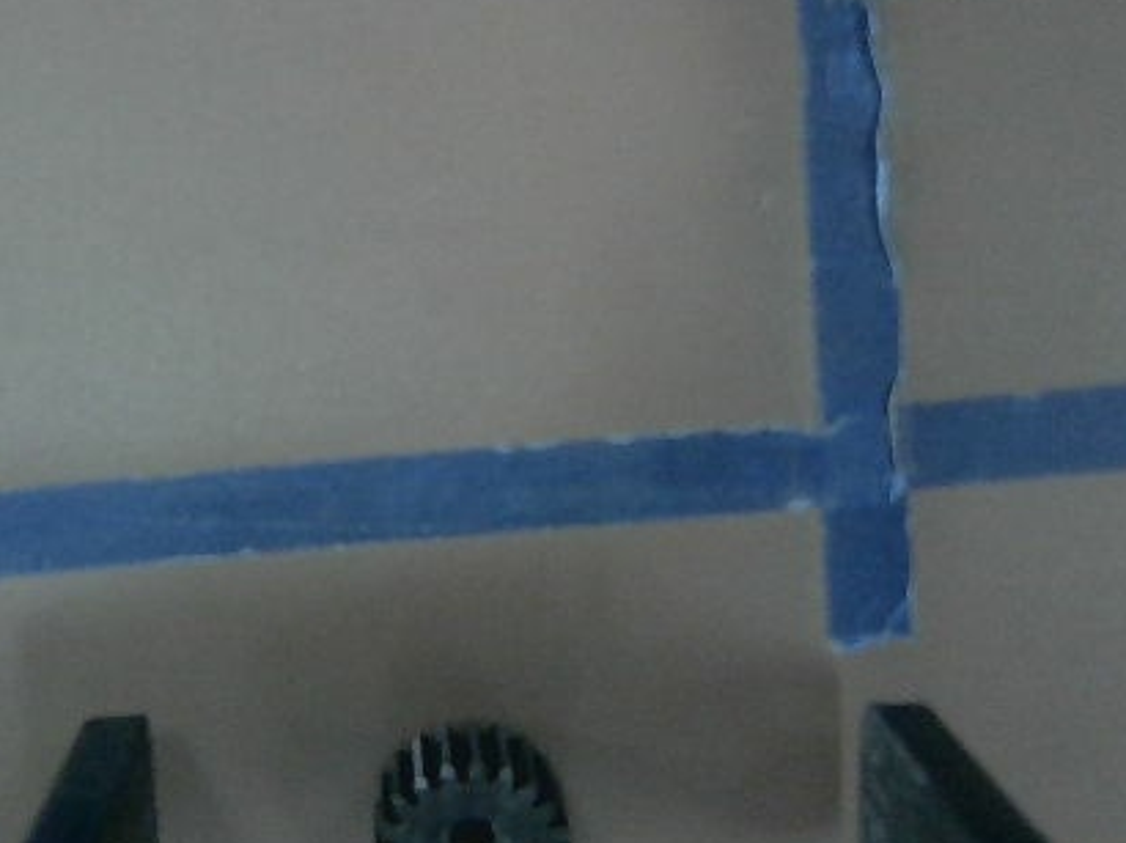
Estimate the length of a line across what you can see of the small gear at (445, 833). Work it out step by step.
Physical size ≈ 2.1 cm
Edge pixels: (374, 833), (567, 833)
Size in pixels = 567 - 374 = 193 px
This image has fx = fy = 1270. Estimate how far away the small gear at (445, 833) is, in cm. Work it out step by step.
Distance from the camera = focal length * physical size / size in pixels = 1270 * 2.1 / 193 = 13.8 cm
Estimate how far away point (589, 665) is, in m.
0.148
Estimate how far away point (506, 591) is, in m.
0.147
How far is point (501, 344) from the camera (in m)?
0.144
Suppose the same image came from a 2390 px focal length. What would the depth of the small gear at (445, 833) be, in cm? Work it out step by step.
Distance from the camera = focal length * physical size / size in pixels = 2390 * 2.1 / 193 = 26.0 cm
